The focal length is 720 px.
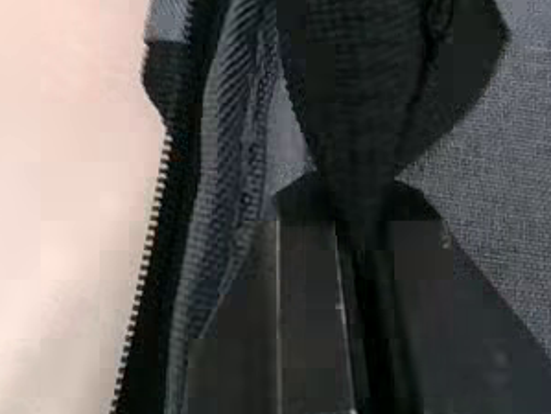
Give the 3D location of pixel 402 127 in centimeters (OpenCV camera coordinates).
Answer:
(1.5, -1.0, 8.8)

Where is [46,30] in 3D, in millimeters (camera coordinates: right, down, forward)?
(-41, -31, 126)

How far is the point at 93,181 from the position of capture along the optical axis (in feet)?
0.405

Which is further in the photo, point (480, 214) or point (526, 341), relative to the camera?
point (480, 214)

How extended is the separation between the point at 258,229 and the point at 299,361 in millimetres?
17

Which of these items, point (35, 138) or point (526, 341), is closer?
point (526, 341)

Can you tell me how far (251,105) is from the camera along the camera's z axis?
11.0 centimetres

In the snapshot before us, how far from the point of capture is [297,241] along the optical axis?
7.4cm

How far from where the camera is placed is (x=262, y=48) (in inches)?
4.32

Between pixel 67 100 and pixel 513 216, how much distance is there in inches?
3.03

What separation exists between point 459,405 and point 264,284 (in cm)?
2.0

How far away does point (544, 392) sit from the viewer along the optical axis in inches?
2.52

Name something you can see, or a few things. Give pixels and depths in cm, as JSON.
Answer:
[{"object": "black strap", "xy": [376, 57], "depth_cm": 8.8}]

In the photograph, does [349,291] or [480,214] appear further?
[480,214]

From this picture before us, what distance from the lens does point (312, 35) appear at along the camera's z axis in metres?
0.085

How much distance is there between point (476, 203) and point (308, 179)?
0.039m

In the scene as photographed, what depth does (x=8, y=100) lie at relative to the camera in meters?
0.125

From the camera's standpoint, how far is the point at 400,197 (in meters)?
0.084
